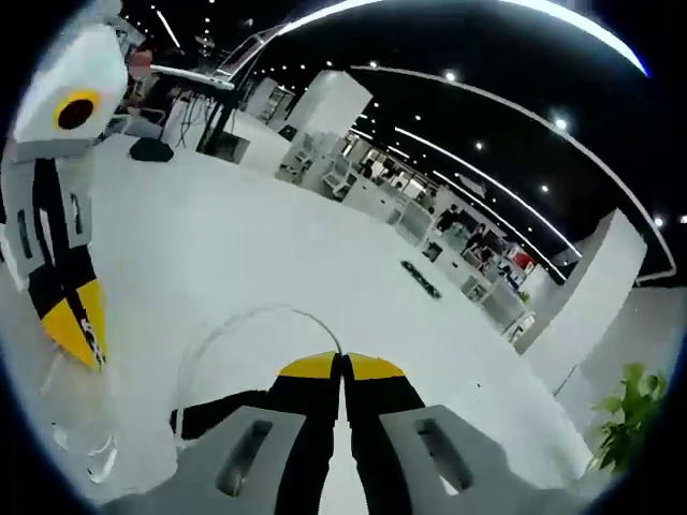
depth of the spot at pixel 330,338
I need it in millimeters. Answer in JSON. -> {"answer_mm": 242}
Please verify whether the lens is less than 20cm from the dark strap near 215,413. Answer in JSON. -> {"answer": true}
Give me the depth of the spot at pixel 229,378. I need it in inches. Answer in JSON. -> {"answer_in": 5.4}
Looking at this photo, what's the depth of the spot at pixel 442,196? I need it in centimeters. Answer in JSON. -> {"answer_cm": 435.6}
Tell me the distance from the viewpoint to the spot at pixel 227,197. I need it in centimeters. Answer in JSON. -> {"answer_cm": 35.8}
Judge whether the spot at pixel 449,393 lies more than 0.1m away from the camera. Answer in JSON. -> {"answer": true}
